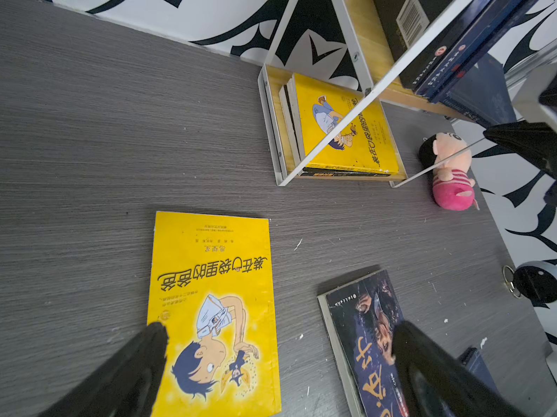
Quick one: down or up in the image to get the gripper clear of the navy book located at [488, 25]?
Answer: Down
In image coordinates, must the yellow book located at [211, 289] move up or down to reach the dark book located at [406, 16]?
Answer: Up
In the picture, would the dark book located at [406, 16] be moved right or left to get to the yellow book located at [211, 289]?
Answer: Left
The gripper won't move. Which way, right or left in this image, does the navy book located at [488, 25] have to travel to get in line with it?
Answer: Left
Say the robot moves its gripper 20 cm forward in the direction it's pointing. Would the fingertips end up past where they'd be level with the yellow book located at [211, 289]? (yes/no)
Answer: Yes
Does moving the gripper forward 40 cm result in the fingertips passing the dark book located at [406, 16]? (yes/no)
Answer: Yes
